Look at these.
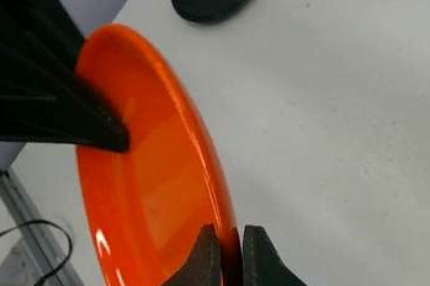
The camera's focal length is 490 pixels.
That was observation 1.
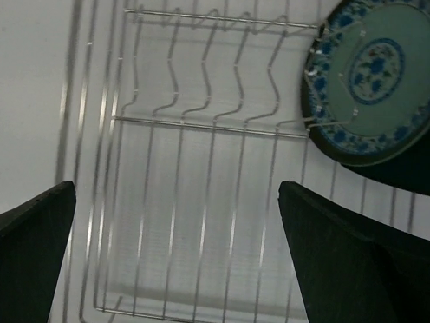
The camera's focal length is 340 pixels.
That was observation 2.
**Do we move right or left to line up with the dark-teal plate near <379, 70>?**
Right, judging by the image.

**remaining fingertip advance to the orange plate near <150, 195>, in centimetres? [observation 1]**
About 5.4 centimeters along the axis.

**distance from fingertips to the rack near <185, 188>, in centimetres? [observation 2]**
About 20.8 centimeters straight-line.

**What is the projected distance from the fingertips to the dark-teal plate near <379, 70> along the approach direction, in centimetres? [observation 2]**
13.5 centimeters forward.

